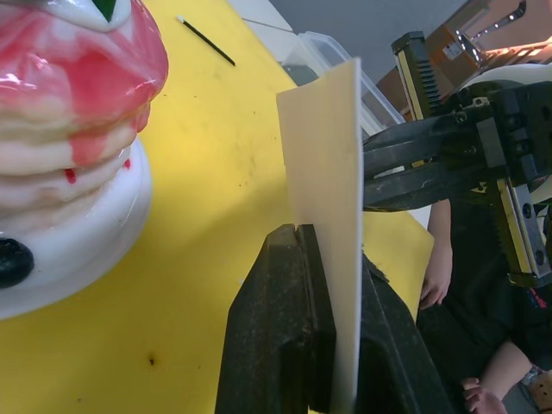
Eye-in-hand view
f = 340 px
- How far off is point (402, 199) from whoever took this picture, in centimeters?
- 12.2 centimeters.
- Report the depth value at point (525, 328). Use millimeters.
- 822 millimeters.
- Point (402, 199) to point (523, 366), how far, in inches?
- 38.9 inches.
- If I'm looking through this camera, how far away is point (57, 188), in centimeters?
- 9.6 centimeters.
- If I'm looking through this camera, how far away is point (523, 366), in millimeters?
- 834 millimeters.
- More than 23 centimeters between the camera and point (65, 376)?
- Nope.
